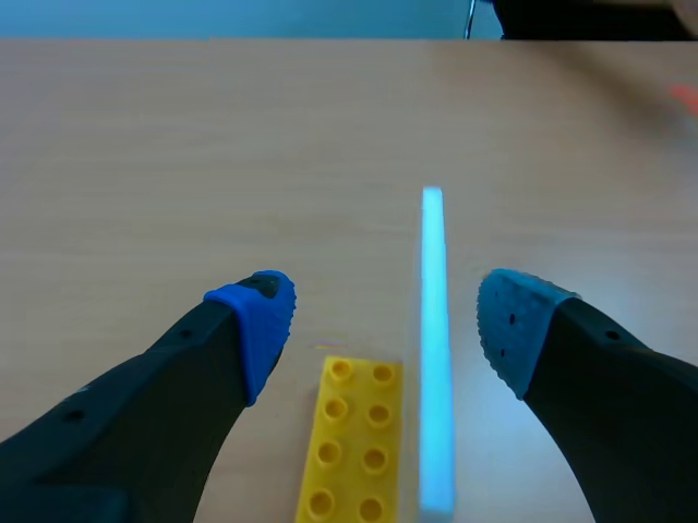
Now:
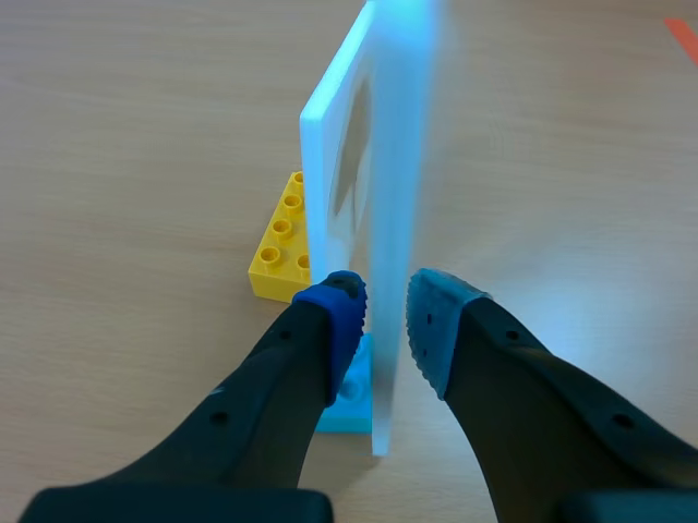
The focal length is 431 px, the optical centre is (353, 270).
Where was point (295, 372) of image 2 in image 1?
on the gripper
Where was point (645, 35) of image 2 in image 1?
[655, 118]
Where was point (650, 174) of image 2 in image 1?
out of view
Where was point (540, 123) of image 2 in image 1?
[581, 245]
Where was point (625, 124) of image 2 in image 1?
[671, 234]
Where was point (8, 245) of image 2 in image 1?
out of view
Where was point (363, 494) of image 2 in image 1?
out of view
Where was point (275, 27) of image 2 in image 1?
[269, 154]
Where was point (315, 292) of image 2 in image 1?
on the gripper
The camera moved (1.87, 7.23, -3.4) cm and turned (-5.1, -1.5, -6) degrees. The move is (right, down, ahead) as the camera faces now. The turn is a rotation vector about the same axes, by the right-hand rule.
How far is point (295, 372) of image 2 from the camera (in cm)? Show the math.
Same point in image 1: it moves with the camera, so can't triangulate
Depth ≈ 8.1 cm
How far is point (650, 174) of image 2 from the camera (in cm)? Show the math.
Same point in image 1: out of view, so can't triangulate
Depth ≈ 25.1 cm
